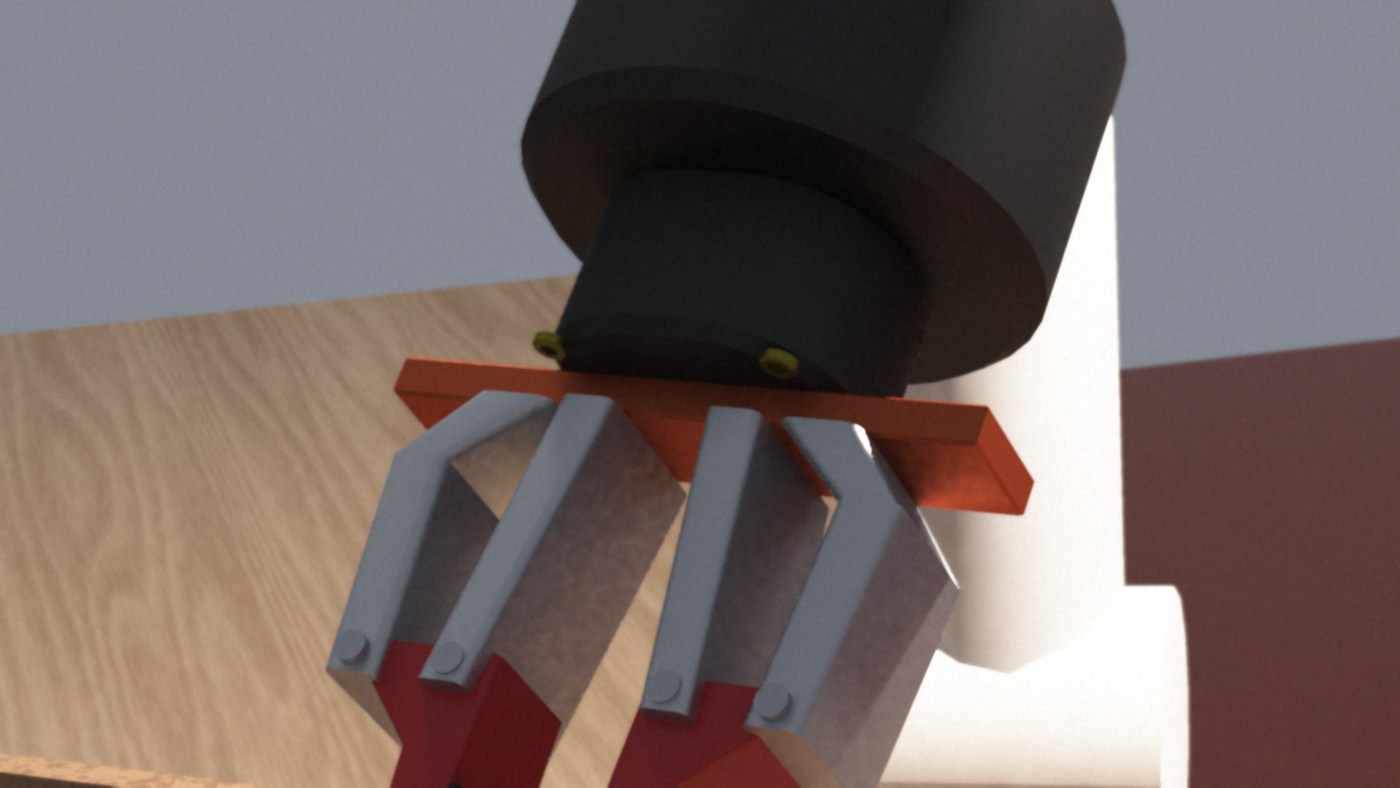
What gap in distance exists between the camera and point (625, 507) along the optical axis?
1.561ft

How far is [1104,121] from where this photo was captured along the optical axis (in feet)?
1.620

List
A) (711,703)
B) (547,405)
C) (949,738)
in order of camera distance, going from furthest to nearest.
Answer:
(949,738) > (547,405) > (711,703)

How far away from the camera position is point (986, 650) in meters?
0.860

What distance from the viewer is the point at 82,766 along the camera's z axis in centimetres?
65.6

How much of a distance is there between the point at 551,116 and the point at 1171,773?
43.4cm

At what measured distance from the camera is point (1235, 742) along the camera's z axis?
388.2 cm

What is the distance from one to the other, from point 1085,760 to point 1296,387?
4.618 m

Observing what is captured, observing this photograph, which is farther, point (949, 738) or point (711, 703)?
point (949, 738)

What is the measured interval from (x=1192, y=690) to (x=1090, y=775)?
3.251 metres

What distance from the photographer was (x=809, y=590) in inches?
17.36

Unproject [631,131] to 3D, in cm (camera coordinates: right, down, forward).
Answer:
(-0.9, -3.4, 47.4)

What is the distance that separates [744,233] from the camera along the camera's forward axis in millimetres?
465

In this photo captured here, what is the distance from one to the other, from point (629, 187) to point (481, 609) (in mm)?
61

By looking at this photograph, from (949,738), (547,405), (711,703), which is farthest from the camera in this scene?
(949,738)

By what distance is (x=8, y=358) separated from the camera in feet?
6.670

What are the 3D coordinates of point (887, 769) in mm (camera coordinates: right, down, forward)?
(45, 89, 861)

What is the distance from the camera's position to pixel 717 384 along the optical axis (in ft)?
1.536

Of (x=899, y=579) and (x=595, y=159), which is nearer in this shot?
(x=899, y=579)

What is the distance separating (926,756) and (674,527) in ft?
2.467

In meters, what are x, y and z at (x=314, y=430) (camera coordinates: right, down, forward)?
(-0.194, 0.018, 1.824)

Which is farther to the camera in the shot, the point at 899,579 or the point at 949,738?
the point at 949,738

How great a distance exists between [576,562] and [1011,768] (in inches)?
15.79
